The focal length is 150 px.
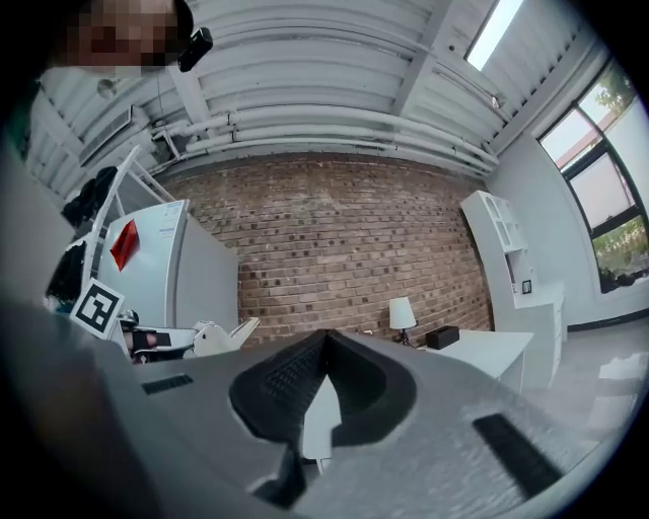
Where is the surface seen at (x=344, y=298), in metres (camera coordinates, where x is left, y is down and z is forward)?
(-0.107, 0.281, 0.950)

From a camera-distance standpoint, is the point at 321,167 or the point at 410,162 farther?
the point at 410,162

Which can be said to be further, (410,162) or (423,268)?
(410,162)

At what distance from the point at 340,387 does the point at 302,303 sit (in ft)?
2.847

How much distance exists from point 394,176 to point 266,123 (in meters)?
1.301

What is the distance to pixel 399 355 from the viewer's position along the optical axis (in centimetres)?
6.6

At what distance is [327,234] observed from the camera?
1072 millimetres

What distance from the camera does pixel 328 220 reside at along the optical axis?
1109 mm

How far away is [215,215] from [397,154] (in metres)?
1.913

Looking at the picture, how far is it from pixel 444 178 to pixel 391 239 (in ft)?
4.270

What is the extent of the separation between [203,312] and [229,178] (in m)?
1.186

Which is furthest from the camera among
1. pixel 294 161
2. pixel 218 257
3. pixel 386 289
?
pixel 294 161

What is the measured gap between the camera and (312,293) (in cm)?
93.8

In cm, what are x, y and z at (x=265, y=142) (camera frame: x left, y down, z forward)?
(53.4, -96.2, 108.5)

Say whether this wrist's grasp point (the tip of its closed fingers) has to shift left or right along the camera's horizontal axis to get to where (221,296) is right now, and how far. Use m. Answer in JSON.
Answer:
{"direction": "left", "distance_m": 0.501}

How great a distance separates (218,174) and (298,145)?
82.6 cm

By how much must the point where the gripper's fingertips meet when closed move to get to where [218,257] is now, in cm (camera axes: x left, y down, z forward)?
(51.4, -3.7, 53.4)

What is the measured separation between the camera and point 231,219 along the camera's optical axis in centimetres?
102.8

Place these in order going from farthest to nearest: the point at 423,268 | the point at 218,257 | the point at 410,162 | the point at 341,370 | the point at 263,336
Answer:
the point at 410,162 → the point at 423,268 → the point at 263,336 → the point at 218,257 → the point at 341,370

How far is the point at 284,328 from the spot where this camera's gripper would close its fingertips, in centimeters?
88.1

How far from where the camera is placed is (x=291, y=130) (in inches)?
40.88

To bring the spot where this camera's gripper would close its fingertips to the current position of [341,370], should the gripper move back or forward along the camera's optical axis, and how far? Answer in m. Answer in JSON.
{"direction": "back", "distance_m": 0.021}

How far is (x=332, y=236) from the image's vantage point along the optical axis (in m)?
1.072

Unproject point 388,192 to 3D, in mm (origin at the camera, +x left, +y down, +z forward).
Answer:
(-554, -566, 1274)

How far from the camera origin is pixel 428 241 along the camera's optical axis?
1163 mm

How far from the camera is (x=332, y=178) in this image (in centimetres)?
124.2

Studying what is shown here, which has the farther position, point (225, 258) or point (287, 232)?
point (287, 232)
